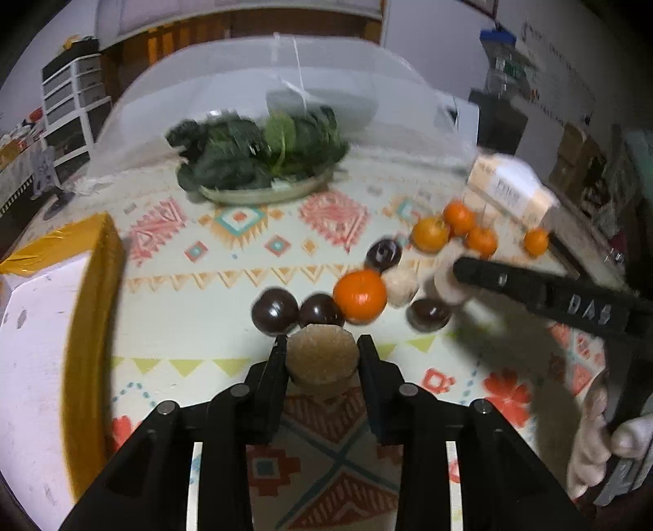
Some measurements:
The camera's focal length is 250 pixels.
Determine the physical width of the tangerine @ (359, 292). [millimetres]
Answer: 31
